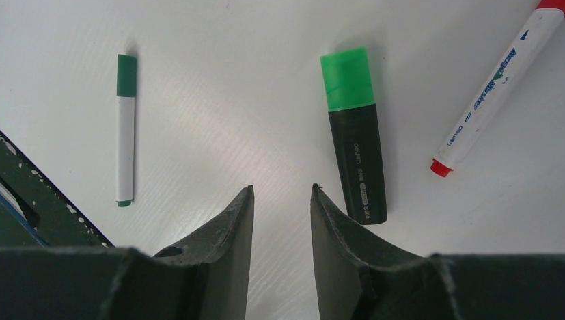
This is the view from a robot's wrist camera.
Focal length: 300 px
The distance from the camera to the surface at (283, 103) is 19 cm.
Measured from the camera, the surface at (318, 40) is 18 cm away.
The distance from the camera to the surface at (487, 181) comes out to 17 cm.
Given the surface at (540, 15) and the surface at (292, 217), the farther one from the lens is the surface at (292, 217).
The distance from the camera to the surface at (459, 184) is 17 cm.
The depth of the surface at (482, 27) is 15 cm.
